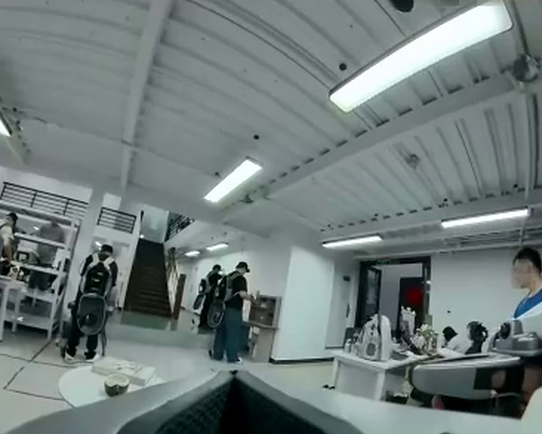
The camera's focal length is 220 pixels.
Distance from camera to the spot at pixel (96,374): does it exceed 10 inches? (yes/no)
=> yes
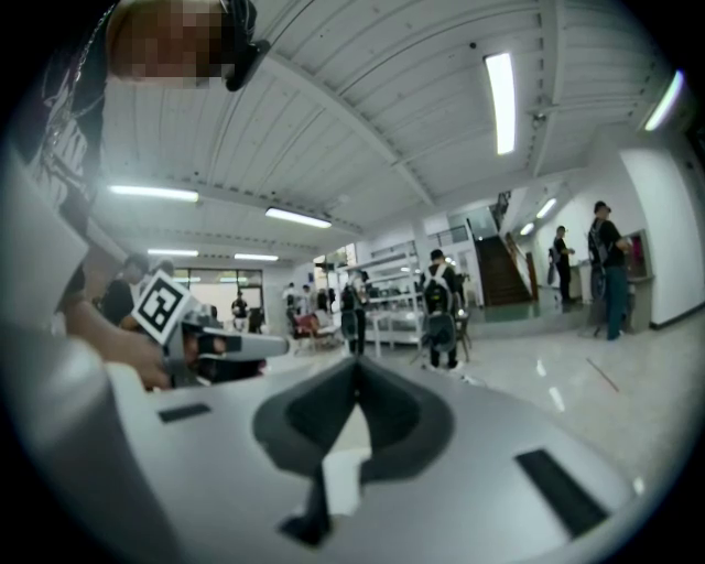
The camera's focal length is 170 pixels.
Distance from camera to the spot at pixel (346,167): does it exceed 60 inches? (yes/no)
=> yes
